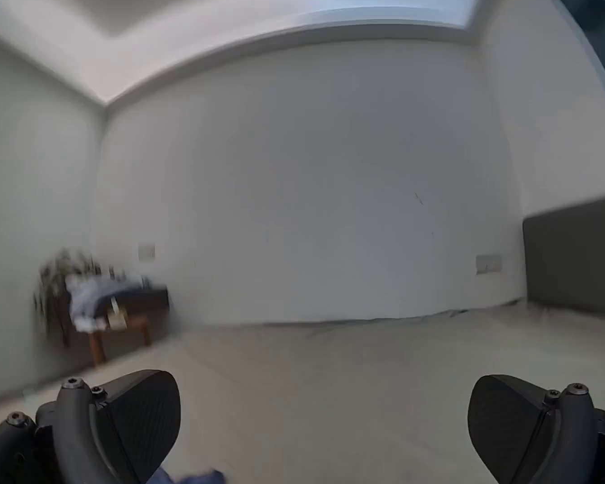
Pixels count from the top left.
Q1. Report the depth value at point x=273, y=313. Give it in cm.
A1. About 144.6 centimetres.

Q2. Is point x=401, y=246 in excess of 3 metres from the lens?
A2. No.

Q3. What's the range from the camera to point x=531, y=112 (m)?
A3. About 0.898 metres.

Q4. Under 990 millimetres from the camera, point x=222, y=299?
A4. No.

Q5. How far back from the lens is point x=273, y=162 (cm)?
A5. About 150.4 centimetres.

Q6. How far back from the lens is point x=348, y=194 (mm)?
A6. About 1393 millimetres.

